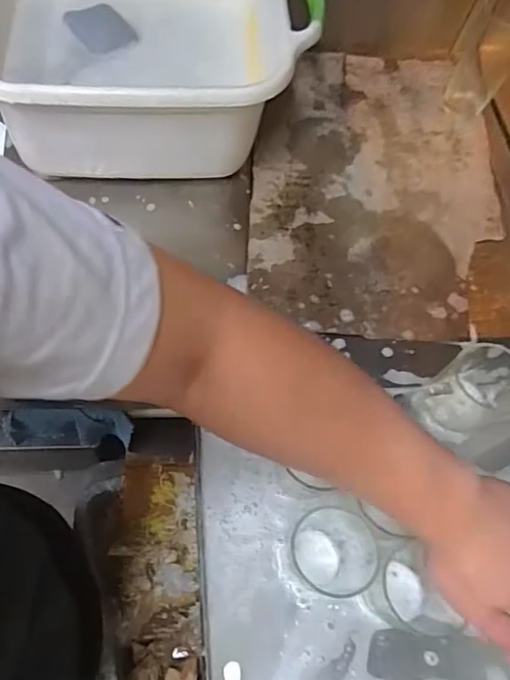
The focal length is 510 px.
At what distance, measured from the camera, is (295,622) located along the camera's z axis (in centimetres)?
50.6

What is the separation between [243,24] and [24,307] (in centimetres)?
74.9

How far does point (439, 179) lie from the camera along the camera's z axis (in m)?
0.830

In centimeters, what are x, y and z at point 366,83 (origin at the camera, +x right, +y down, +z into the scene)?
(16.2, -40.4, 90.4)

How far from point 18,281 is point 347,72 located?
0.859m

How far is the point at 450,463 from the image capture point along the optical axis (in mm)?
362

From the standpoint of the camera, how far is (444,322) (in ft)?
2.325

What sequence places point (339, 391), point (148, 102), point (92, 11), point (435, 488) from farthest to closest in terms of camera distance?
point (92, 11), point (148, 102), point (435, 488), point (339, 391)

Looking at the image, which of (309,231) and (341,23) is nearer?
(309,231)

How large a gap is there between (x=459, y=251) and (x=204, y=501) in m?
0.485

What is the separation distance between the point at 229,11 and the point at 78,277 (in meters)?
0.736

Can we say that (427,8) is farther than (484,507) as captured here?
Yes

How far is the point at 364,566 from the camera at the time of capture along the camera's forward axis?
540 mm

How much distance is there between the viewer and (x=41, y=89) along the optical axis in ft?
1.897

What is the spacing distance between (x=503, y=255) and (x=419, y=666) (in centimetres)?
53.2

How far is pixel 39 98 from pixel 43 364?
496 millimetres

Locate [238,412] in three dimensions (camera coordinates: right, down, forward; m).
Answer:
(-0.014, 0.047, 0.314)

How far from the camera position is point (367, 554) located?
549 mm

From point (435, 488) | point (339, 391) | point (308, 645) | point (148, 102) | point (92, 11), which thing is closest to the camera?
point (339, 391)

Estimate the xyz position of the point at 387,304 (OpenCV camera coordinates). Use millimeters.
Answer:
(160, -39, 710)

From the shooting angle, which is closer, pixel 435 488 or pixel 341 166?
pixel 435 488

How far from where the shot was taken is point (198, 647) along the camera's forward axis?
2.240ft

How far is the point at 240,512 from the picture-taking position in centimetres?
54.9
